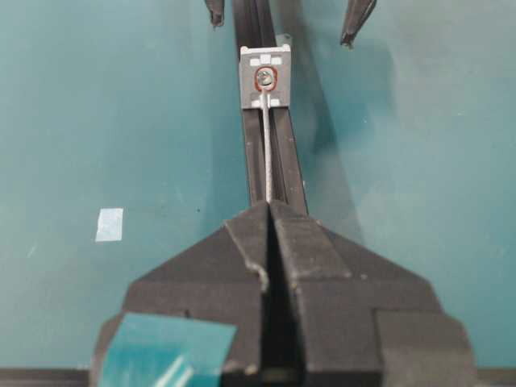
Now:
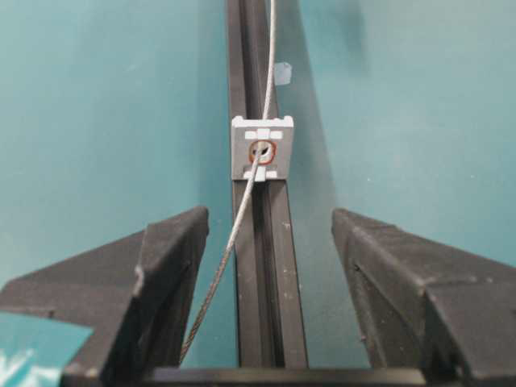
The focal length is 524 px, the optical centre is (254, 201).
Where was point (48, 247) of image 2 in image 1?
[86, 185]
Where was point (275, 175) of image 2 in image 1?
[278, 102]
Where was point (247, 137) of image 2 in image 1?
[252, 64]
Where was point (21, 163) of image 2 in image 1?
[58, 123]
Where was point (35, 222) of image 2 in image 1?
[73, 167]
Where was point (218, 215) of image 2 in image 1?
[232, 155]
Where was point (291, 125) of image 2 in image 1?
[288, 50]
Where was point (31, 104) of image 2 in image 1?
[63, 78]
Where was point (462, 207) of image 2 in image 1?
[450, 139]
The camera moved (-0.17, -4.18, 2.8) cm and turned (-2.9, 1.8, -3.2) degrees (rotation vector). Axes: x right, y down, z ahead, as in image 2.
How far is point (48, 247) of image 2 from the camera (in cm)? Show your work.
In image 1: (86, 185)
Lens distortion: small
Corrected for the turn = (86, 185) rotated by (2.9, -1.8, 3.2) degrees = (69, 148)
Parallax in y = 148 - 247 = -99 px
Pixels from centre = 148 - 201 = -53 px
Depth = (focal length × move down - pixels from centre × move ahead) / parallax = (524 × (-4.18) - (-53) × 2.8) / (-99) = (-2190.32 - (-148.4)) / (-99) = -2041.92 / (-99) = 20.6 cm
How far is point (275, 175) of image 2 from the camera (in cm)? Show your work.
In image 1: (278, 102)
Lens distortion: small
Corrected for the turn = (278, 102) rotated by (2.9, -1.8, 3.2) degrees = (268, 75)
Parallax in y = 75 - 175 = -100 px
Pixels from centre = 75 - 201 = -126 px
Depth = (focal length × move down - pixels from centre × move ahead) / parallax = (524 × (-4.18) - (-126) × 2.8) / (-100) = (-2190.32 - (-352.8)) / (-100) = -1837.52 / (-100) = 18.4 cm
